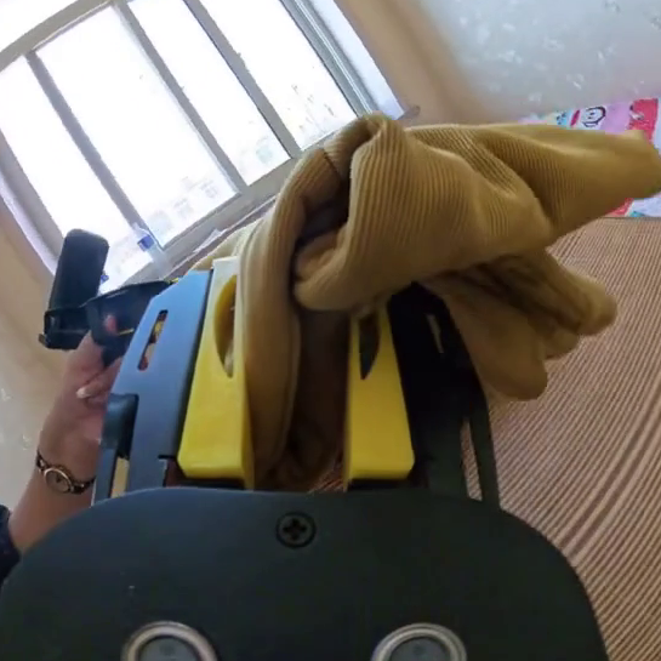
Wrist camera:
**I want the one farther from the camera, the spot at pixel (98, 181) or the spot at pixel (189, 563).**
the spot at pixel (98, 181)

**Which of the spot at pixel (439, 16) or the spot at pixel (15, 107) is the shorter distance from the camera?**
the spot at pixel (15, 107)

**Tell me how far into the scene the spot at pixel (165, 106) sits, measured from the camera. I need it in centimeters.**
112.7 cm

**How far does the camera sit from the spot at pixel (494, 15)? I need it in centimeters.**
89.7 cm

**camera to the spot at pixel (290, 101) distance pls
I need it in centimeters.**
137.0 cm

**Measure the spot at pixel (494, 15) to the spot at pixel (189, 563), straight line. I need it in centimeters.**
168.5 cm

